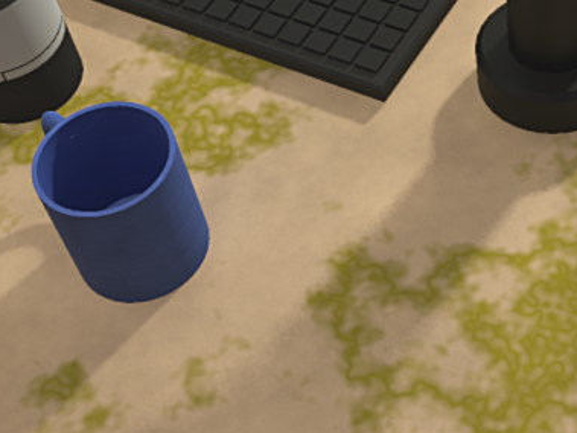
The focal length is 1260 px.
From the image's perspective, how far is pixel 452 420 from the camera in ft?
2.10

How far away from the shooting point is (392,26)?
792mm

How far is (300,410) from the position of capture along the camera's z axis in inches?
25.90

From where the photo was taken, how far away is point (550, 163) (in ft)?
2.38

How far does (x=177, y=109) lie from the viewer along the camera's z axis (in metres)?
0.80

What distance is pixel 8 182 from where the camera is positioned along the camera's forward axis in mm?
790
